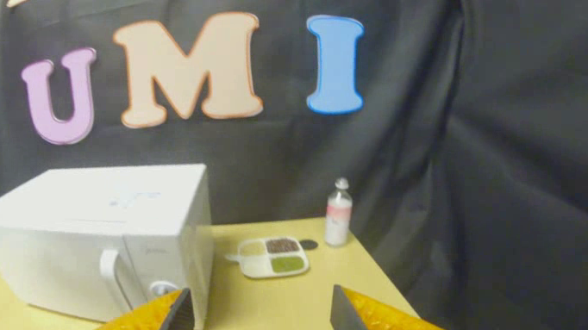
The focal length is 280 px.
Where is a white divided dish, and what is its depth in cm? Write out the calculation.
Location: (273, 255)
Endpoints: (233, 261), (305, 255)
Apparent span = √((305 − 233)² + (261 − 255)²) = 72 px
True span ≈ 16.9 cm
Depth = focal length × true span / apparent span = 280 × 16.9 / 72 = 65.7 cm
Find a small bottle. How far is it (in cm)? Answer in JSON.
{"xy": [338, 211], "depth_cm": 63.4}
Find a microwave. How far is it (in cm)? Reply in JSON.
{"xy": [102, 237], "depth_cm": 31.1}
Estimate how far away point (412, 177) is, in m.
0.803
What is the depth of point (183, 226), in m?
0.345
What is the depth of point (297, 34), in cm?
60.1
